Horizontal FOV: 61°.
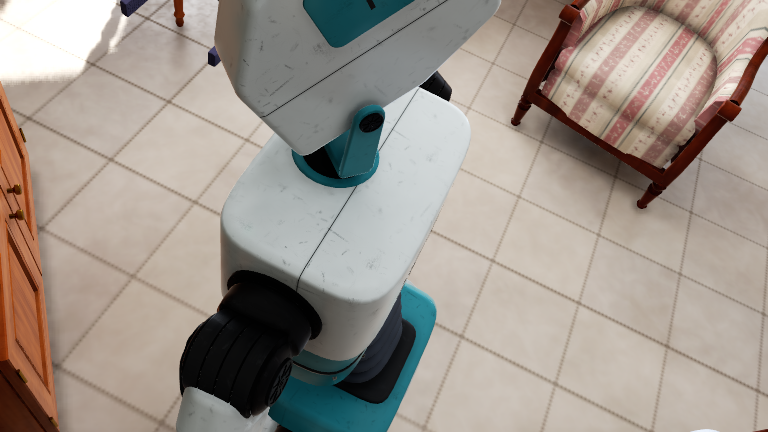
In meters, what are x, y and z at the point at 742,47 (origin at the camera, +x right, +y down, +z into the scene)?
(1.277, -0.600, 2.311)

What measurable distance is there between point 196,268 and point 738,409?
182.7 centimetres

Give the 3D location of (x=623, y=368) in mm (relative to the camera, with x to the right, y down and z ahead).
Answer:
(792, 504, 2145)

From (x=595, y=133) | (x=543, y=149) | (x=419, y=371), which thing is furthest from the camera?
(x=543, y=149)

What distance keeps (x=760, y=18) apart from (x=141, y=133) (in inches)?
87.49

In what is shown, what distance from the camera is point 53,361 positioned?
5.893 ft

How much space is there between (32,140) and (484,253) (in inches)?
62.73

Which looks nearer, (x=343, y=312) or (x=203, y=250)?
(x=343, y=312)

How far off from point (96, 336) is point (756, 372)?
7.067ft

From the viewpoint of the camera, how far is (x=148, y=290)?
1.969 metres

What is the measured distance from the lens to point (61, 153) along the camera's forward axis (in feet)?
7.160

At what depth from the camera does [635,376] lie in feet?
7.011

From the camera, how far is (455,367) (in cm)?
202.7

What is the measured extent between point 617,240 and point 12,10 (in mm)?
2481

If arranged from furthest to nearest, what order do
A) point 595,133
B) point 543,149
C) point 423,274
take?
1. point 543,149
2. point 595,133
3. point 423,274

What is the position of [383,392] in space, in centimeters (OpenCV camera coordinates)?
(-0.1, 28.2, 103.8)

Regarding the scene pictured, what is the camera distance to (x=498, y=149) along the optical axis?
2601 millimetres

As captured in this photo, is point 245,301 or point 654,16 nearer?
point 245,301

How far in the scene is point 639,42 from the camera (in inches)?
94.73

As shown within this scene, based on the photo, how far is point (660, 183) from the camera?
2431 mm

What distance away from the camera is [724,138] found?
9.590ft

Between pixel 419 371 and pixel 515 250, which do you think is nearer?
pixel 419 371

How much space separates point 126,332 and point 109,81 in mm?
1019
